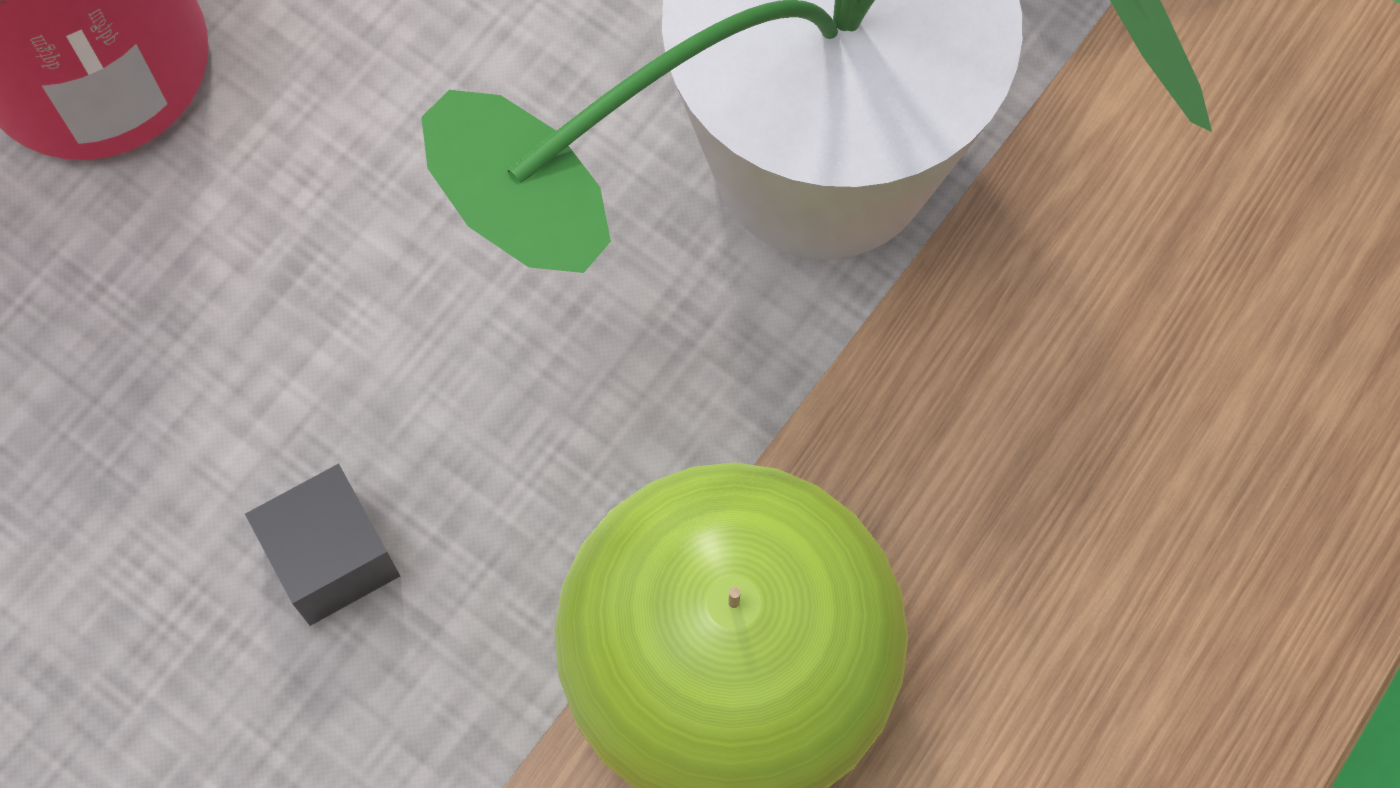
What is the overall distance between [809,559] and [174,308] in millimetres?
201

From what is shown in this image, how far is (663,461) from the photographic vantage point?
0.569m

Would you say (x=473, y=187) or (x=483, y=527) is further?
(x=483, y=527)

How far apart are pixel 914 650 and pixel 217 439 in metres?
0.191

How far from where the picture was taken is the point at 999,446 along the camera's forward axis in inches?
22.48

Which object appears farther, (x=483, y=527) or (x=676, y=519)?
(x=483, y=527)

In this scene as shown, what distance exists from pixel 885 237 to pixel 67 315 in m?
0.221

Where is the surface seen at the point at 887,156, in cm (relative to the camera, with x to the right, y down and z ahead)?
(4.4, -5.6, 51.1)

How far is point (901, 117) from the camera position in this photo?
514 mm

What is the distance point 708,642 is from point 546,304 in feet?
0.457

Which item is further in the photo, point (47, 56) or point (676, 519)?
point (47, 56)

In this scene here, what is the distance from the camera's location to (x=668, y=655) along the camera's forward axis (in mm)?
477

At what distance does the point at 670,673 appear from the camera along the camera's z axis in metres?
0.477

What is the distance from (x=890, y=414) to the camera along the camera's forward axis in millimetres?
574

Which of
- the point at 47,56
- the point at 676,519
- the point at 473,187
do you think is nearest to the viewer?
the point at 473,187

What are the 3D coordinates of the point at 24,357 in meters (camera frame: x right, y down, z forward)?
(-0.181, -0.010, 0.577)

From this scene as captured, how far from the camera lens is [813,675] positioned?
47.9 cm

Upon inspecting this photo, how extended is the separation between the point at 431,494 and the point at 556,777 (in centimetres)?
8.1

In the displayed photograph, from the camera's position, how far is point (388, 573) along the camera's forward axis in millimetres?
551

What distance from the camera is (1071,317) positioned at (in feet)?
1.911

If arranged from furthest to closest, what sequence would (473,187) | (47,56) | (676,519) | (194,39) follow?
(194,39), (47,56), (676,519), (473,187)

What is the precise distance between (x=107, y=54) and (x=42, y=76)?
0.017 m

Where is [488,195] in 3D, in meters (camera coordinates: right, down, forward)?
(-0.043, -0.040, 0.438)
